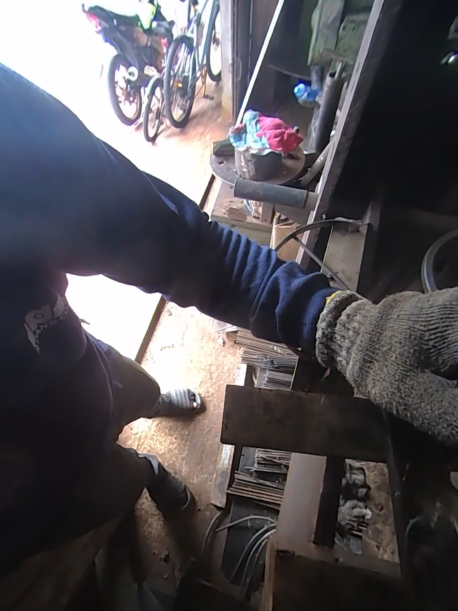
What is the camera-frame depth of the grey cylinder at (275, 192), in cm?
49.9
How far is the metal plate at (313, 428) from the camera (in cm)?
23.5
